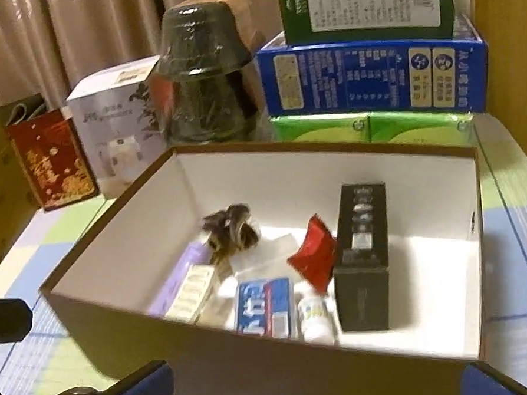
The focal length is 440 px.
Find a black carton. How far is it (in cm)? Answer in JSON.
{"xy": [359, 269], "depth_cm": 34.4}
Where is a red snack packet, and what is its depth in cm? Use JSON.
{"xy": [313, 259], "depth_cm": 41.5}
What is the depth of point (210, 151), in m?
0.474
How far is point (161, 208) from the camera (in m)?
0.476
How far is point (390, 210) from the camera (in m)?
0.463
